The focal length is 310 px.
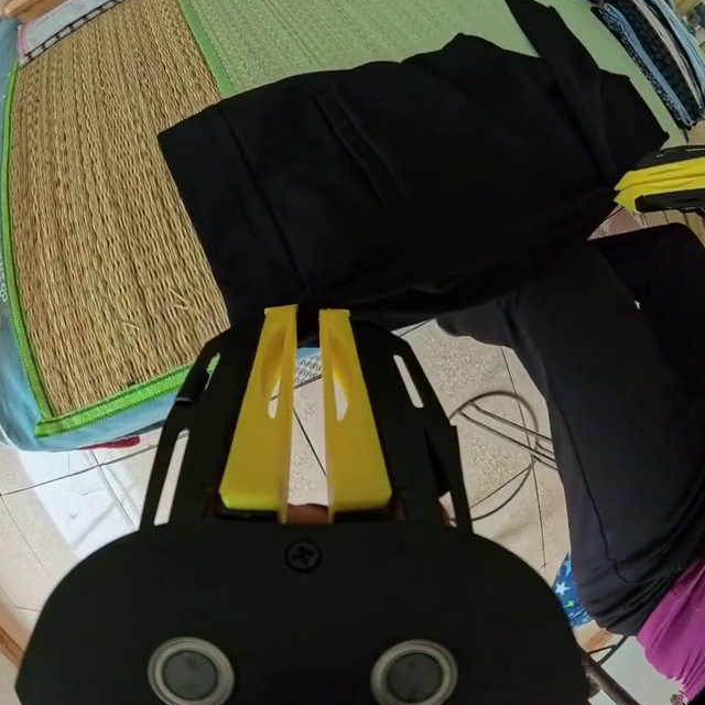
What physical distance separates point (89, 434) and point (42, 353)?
3.99 inches

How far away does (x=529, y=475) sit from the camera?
1.154 meters

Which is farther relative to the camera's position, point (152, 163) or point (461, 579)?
point (152, 163)

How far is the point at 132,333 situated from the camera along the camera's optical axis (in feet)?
0.785

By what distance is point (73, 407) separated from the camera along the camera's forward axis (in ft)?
0.735

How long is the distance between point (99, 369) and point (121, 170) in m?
0.212

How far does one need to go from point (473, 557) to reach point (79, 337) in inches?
13.42

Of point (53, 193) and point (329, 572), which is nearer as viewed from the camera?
point (329, 572)

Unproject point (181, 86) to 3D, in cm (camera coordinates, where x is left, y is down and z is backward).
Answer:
(18.8, -30.8, -23.6)

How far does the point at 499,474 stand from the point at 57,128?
1.518 m

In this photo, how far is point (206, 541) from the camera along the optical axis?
4.9 cm

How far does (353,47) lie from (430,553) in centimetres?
48.1

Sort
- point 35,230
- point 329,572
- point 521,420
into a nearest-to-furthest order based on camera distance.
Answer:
1. point 329,572
2. point 35,230
3. point 521,420

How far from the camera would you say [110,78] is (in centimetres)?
21.0

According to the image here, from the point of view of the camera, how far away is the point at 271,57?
25.6 cm

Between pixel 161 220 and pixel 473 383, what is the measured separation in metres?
1.029

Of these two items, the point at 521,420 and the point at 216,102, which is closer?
the point at 216,102

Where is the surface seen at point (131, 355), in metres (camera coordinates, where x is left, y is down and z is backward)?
(0.203, 0.006, -0.240)

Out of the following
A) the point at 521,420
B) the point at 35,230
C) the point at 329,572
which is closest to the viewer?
the point at 329,572

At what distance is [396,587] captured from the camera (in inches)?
1.88

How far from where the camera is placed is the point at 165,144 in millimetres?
232

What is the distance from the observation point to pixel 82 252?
0.734ft

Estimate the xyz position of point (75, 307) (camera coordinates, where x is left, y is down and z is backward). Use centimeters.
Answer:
(27.2, -3.9, -22.4)
